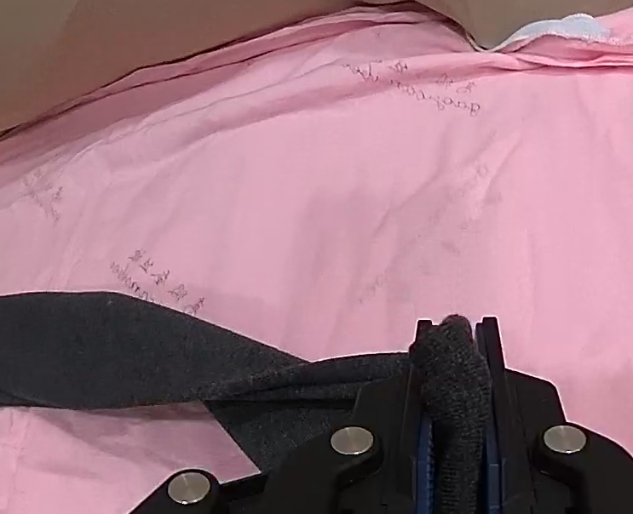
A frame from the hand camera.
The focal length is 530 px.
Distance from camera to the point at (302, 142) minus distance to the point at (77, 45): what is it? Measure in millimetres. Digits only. -64
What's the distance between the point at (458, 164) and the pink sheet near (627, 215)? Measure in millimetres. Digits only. 91
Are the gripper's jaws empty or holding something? They are holding a piece of dark grey fabric.
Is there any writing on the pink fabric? Yes, faint dark writing.
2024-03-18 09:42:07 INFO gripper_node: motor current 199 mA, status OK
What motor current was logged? 199 mA
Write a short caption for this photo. A black gripper pinches dark grey fabric above a pink cloth with faint lettering.
